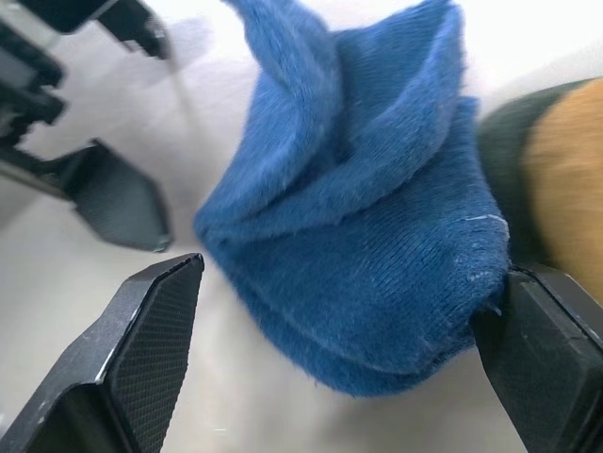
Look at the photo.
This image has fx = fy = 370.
Query: Compare the point at 118,341 with the point at 422,362: which one is closer to the camera?
Result: the point at 118,341
Query: Compare the point at 502,374 with the point at 154,25: which one is closer to the camera?
Result: the point at 502,374
Query: The point at 455,301 is how far from the camera? No need to be exact. Say it as you would aloud.
Result: seventy-nine millimetres
Query: is the camera less than 200 millimetres away from the point at 467,208
Yes or no?
Result: yes
Query: Camera-to-point at 529,290 range? No need to be exact. Say it as you would aloud.
Result: seventy-one millimetres
